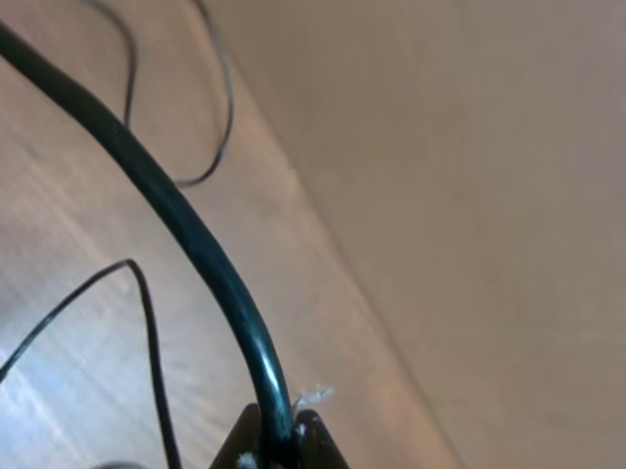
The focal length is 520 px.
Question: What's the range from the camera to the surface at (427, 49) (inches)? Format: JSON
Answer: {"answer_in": 18}

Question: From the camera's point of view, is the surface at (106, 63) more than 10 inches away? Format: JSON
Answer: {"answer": true}

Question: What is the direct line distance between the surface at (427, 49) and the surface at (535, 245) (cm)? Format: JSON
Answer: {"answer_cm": 21}

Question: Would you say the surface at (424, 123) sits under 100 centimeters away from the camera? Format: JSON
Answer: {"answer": true}

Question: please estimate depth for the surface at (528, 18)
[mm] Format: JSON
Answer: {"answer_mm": 398}

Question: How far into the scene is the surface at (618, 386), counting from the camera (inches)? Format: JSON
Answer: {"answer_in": 21}

